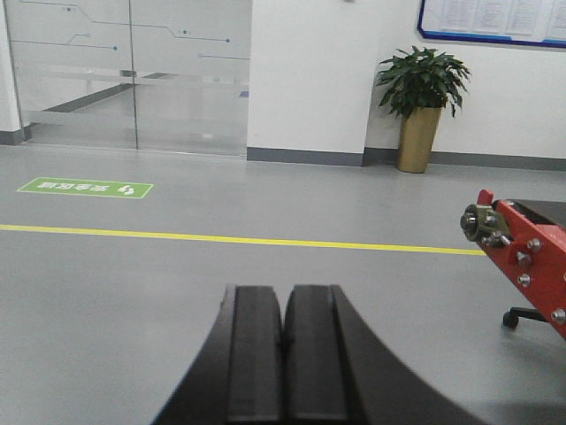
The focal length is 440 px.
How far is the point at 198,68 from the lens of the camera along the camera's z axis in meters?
3.30

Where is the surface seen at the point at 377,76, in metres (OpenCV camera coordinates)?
(0.736, -0.941, 3.384)

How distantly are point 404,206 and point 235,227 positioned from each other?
1.10 metres

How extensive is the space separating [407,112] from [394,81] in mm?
249

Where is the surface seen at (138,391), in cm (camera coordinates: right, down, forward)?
(-40.1, 54.2, 124.7)

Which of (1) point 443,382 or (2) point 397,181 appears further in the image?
(2) point 397,181

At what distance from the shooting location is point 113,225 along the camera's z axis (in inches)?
88.16

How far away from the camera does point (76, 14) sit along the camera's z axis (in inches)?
124.36

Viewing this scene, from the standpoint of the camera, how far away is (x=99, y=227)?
7.211 ft

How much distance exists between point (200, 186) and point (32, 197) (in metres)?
0.94

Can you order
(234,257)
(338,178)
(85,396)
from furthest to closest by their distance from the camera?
(338,178) > (234,257) > (85,396)

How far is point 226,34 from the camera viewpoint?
126.89 inches

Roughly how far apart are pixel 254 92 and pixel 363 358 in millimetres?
3359

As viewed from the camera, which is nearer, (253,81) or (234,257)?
(234,257)

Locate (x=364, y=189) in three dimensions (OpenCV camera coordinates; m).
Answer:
(0.568, -0.062, 2.988)

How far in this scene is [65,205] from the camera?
7.957ft

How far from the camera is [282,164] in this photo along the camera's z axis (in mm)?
3424

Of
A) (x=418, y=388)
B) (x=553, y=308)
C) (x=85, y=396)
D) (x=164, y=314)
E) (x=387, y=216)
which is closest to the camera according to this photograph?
(x=418, y=388)

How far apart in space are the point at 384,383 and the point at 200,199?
2598mm

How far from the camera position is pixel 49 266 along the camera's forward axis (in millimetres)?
1837

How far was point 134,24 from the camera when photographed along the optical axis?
3.19 meters

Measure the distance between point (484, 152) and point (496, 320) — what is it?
7.485 feet

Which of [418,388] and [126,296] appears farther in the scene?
[126,296]
